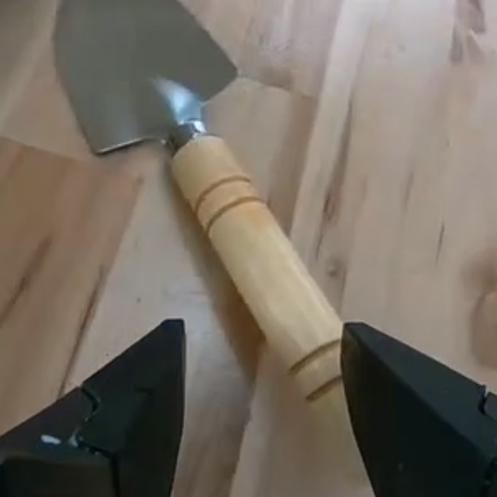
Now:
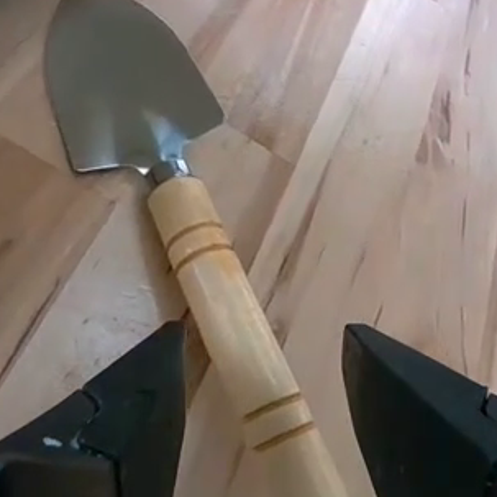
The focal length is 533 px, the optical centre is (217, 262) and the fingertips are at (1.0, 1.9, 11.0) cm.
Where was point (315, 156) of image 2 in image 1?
[338, 84]
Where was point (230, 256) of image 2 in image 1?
[258, 208]
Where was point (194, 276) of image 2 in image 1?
[222, 235]
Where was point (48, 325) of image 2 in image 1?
[102, 313]
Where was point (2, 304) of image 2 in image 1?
[54, 301]
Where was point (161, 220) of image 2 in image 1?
[185, 186]
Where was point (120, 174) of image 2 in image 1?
[143, 149]
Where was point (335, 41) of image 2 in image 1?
out of view
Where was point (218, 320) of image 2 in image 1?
[252, 276]
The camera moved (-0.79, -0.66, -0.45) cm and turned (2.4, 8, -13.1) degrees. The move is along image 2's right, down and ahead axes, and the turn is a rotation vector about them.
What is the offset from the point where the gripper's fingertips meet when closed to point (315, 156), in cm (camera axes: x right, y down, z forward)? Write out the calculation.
In image 1: (338, 84)
Lens distortion: small
Without the rotation = (338, 84) rotated by (-2.4, -8, 13.1) degrees = (294, 135)
Parallax in x = 294 - 315 = -21 px
Pixels from centre = 294 - 217 = 77 px
Depth = (focal length * move right - pixels from centre * move ahead) / parallax = (533 * (-0.79) - 77 * (-0.45)) / (-21) = (-421.07 - (-34.65)) / (-21) = -386.42 / (-21) = 18.4 cm
Right of the camera = (x - centre x) * depth / focal length = (315 - 217) * 18.4 / 533 = 3.4 cm
Down from the camera = (y - centre y) * depth / focal length = (156 - 262) * 18.4 / 533 = -3.7 cm
Offset = (right, down, depth) - fingertips = (3.4, -3.7, 18.4) - (1.0, 1.9, 11.0) = (2.4, -5.6, 7.4) cm
Between the fingers? no
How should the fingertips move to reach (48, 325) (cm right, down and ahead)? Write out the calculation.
In image 1: (102, 313)
Lens distortion: small
Without the rotation = (102, 313) rotated by (-2.4, -8, 13.1) degrees = (9, 301)
Parallax in x = 9 - 48 = -39 px
Pixels from centre = 9 - 217 = -208 px
Depth = (focal length * move right - pixels from centre * move ahead) / parallax = (533 * (-0.79) - (-208) * (-0.45)) / (-39) = (-421.07 - 93.6) / (-39) = -514.67 / (-39) = 13.2 cm
Right of the camera = (x - centre x) * depth / focal length = (48 - 217) * 13.2 / 533 = -4.2 cm
Down from the camera = (y - centre y) * depth / focal length = (325 - 262) * 13.2 / 533 = 1.6 cm
Offset = (right, down, depth) - fingertips = (-4.2, 1.6, 13.2) - (1.0, 1.9, 11.0) = (-5.2, -0.3, 2.2) cm
Between the fingers? no
